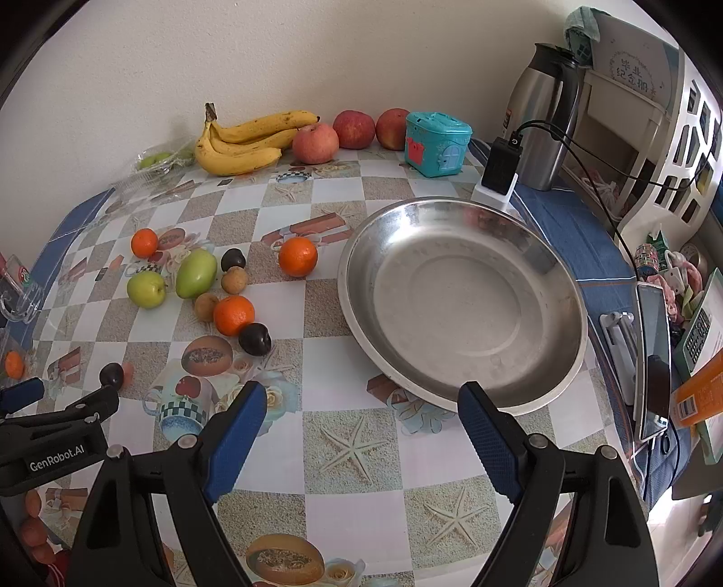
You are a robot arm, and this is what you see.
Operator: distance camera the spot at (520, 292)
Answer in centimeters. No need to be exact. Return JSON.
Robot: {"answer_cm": 25}
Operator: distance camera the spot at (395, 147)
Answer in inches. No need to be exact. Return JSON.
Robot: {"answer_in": 16}
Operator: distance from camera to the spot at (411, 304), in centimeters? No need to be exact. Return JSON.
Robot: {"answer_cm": 24}
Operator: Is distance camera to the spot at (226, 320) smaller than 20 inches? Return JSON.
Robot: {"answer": true}
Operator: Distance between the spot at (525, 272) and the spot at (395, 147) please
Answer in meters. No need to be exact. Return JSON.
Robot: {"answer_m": 0.30}
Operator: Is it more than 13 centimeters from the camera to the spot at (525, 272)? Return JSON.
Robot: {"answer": true}
